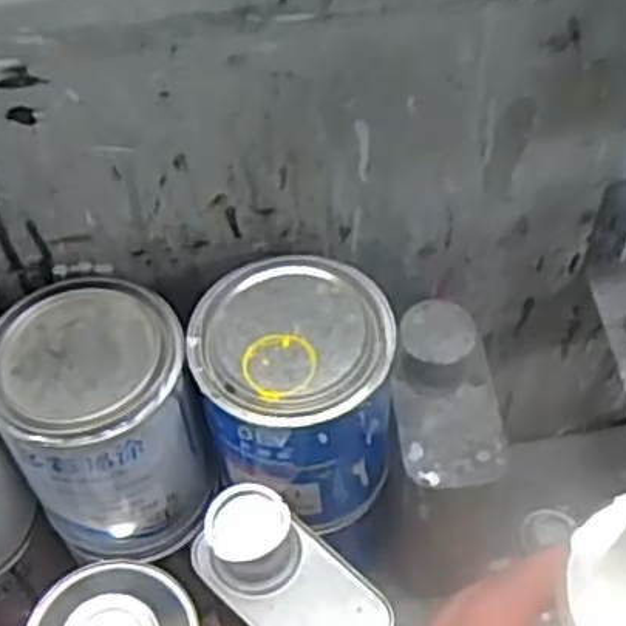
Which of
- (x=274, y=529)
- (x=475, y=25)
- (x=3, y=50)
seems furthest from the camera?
(x=274, y=529)

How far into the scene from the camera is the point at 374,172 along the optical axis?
1.713ft

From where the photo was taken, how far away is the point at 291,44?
0.449 meters

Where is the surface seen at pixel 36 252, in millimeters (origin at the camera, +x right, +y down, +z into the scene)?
(-151, -33, 530)

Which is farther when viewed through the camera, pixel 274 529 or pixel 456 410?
pixel 456 410

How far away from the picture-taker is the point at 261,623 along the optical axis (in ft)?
1.638

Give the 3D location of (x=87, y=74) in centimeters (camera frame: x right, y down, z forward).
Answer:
(-10.2, -10.7, 44.4)

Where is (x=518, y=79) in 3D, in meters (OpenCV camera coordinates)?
(0.101, -0.114, 0.485)

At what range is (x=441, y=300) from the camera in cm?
59.1

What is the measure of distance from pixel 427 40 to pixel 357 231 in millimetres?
129

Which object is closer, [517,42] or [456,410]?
[517,42]

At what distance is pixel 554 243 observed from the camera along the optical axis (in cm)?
58.9

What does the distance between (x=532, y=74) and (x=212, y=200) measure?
17.3 centimetres

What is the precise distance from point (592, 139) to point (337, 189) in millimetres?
140

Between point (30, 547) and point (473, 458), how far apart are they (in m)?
0.283

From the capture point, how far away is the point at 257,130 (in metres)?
0.485

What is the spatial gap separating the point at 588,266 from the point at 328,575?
0.254 m

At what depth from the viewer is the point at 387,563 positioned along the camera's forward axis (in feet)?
2.305

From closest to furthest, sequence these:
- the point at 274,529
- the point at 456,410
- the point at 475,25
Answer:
the point at 475,25 → the point at 274,529 → the point at 456,410

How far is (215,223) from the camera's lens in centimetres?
53.1

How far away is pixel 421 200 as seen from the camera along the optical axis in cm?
54.4
